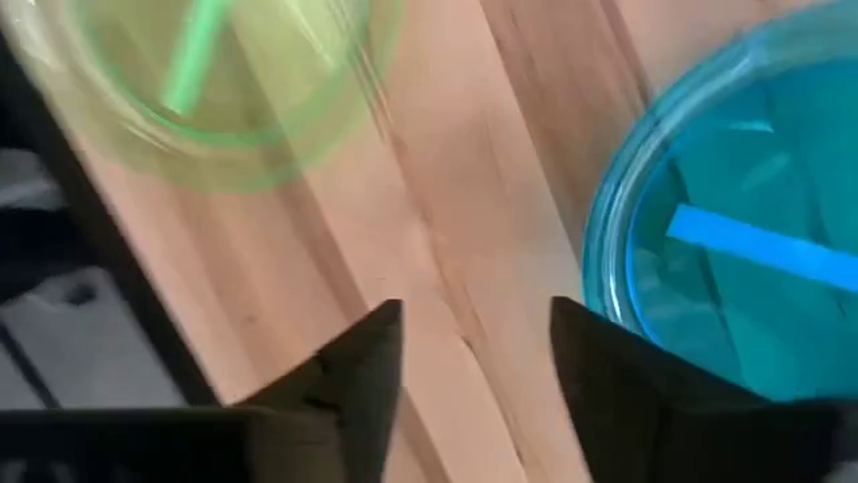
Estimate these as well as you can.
Prompt: If the photo were rotated a quarter turn clockwise, would the green plate at pixel (215, 82) end up nearer the bottom or top?
Response: top

Prompt: After a top-bottom mirror of this image, would the green plate at pixel (215, 82) sit in the right or left half?
Response: left

